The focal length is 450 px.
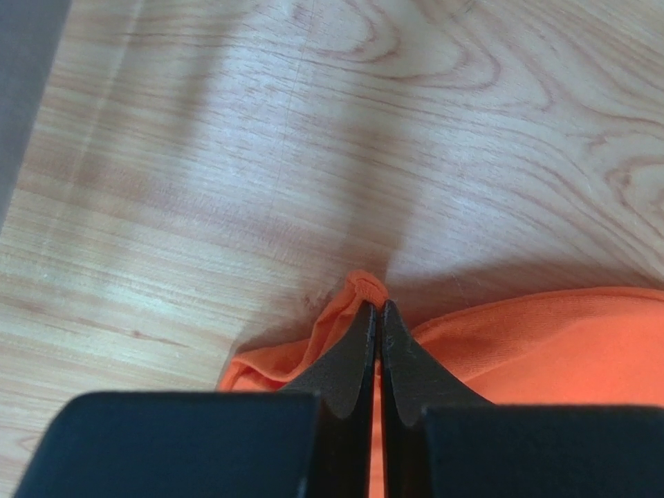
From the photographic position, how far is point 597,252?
0.147 m

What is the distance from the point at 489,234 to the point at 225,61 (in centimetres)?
9.6

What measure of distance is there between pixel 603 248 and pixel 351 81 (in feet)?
0.336

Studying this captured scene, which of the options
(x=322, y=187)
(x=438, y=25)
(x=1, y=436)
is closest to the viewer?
(x=438, y=25)

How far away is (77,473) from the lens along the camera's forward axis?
1.23 inches

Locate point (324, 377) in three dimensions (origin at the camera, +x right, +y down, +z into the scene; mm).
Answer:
(-1, 24, 83)

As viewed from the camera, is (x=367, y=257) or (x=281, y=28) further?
(x=367, y=257)

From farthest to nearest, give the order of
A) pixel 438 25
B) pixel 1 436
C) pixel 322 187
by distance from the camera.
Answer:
pixel 1 436, pixel 322 187, pixel 438 25

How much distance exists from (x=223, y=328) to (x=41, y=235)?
0.067 meters

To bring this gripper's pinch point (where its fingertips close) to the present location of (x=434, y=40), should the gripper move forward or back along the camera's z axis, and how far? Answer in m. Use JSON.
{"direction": "back", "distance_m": 0.029}

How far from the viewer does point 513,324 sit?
6.24 inches

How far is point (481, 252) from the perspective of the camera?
0.151 m

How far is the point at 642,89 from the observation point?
120 mm

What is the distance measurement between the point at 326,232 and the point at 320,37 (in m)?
0.059

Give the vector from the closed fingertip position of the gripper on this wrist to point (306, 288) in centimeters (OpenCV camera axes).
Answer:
(-2.5, -0.6, 1.5)

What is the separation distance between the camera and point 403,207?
0.474 feet

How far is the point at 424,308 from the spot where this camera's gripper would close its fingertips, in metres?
0.024

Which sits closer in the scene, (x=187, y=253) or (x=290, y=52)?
(x=290, y=52)

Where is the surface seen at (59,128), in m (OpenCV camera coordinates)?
(-0.079, -0.035, 0.140)

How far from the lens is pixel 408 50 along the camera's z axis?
12.1cm

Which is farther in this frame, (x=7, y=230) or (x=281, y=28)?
(x=7, y=230)

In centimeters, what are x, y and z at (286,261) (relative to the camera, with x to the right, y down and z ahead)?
(-1.5, 0.4, 15.8)

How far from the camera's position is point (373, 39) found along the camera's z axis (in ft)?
0.396

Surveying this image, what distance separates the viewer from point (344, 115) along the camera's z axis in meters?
0.131

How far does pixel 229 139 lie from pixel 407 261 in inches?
2.73

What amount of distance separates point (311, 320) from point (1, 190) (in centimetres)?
10.8

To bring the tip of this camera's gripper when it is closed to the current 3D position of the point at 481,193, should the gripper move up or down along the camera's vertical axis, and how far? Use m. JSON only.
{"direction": "up", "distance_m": 0.038}
